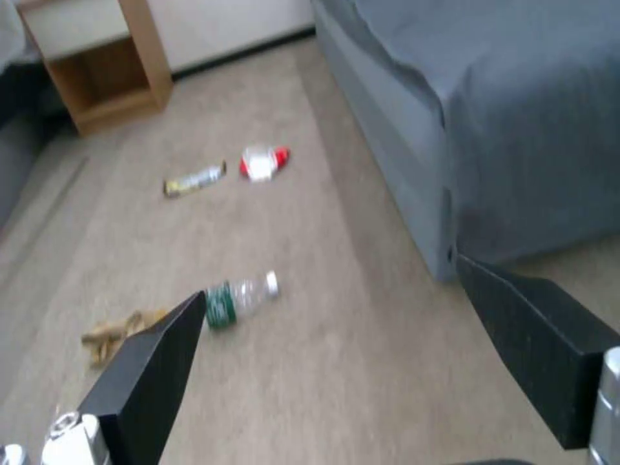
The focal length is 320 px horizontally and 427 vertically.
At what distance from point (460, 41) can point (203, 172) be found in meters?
0.805

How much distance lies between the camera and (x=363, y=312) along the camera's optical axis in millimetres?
593

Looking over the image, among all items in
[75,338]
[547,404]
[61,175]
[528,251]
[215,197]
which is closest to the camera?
[547,404]

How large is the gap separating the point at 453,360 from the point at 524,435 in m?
0.113

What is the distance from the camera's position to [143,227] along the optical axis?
2.999 ft

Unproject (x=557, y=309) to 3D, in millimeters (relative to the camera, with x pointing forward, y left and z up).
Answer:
(86, -68, -17)

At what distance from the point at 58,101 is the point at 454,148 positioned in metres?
2.072

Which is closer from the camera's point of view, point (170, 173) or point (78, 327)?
point (78, 327)

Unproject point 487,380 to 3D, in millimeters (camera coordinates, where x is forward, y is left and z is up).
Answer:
(477, -269, -173)

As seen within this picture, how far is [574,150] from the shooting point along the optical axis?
41.4 cm

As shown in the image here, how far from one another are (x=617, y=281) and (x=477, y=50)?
0.377 m

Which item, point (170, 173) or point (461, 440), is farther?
point (170, 173)

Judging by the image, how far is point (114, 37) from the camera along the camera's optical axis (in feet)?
4.300

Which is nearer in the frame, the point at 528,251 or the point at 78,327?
the point at 528,251

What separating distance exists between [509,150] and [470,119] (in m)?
0.065

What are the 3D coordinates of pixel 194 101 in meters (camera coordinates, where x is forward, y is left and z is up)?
(1.477, 0.537, 0.443)

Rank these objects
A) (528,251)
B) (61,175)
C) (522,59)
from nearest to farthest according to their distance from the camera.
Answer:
(522,59) < (528,251) < (61,175)

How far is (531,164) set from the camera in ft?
1.352

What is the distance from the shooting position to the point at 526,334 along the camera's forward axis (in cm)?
9.1

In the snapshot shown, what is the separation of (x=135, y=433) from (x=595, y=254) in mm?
710

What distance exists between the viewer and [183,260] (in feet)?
2.584

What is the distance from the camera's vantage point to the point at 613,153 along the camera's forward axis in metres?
0.427

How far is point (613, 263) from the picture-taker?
527 millimetres
